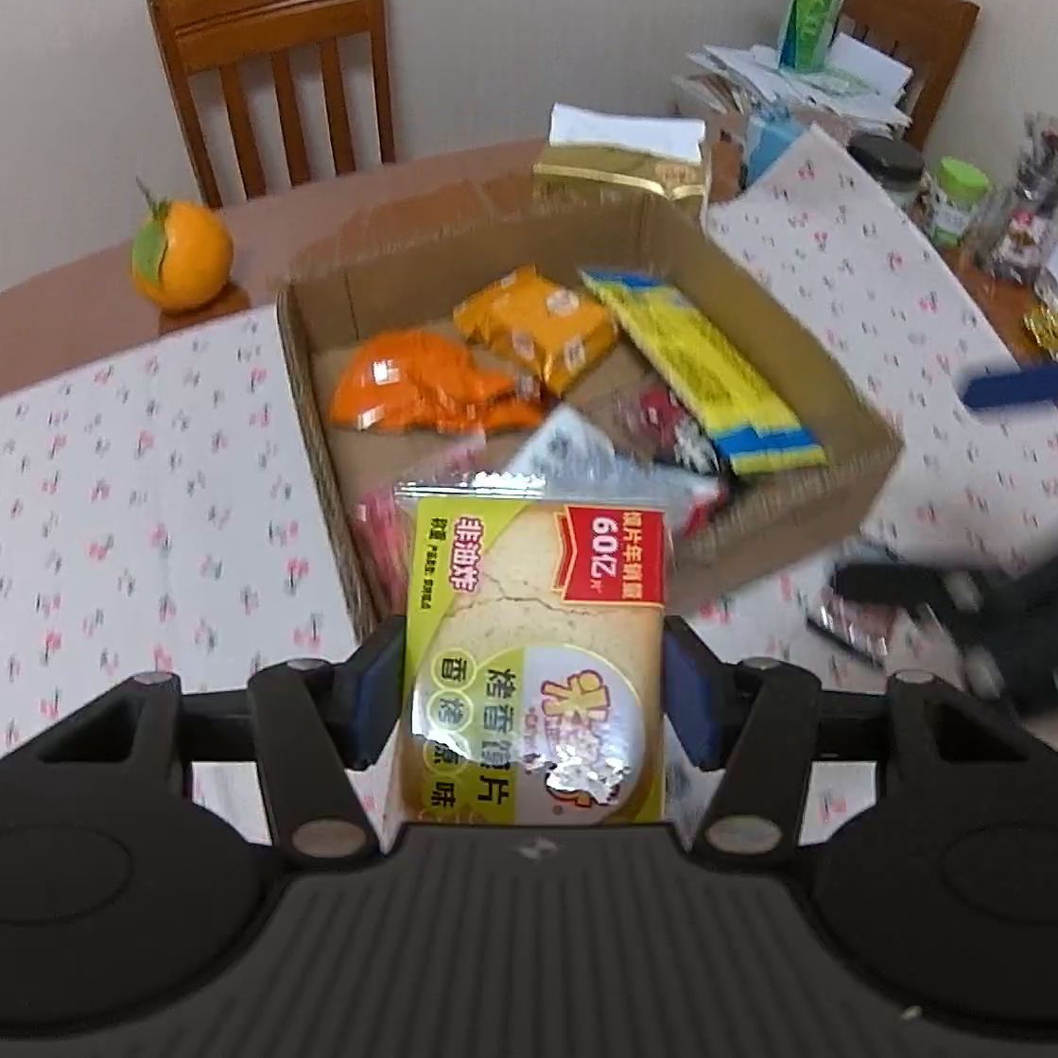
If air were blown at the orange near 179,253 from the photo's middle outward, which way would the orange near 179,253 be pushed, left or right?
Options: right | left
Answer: left
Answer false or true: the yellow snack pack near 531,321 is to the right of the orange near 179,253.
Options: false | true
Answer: true
